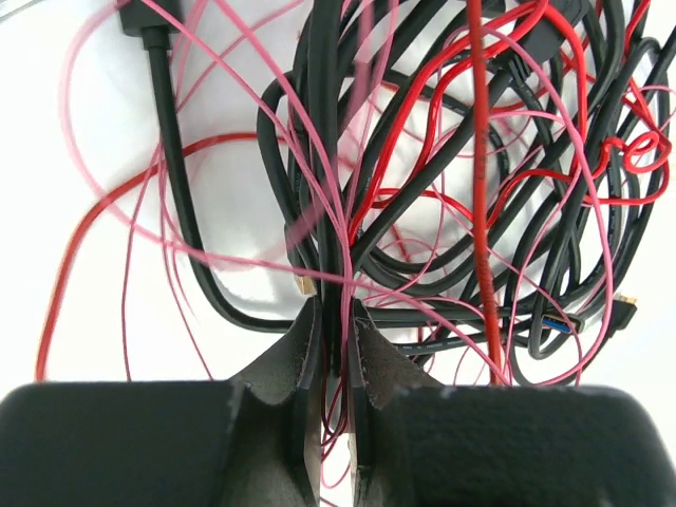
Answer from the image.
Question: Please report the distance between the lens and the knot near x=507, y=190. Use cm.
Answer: Around 20.0 centimeters.

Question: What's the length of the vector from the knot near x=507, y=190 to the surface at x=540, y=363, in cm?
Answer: Estimated: 13.2 centimeters.

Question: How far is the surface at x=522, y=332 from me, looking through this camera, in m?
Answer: I'd say 0.230 meters.

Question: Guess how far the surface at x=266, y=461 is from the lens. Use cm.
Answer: 4.9 centimeters.

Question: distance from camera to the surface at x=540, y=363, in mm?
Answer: The depth is 268 millimeters.

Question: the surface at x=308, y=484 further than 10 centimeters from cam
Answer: No

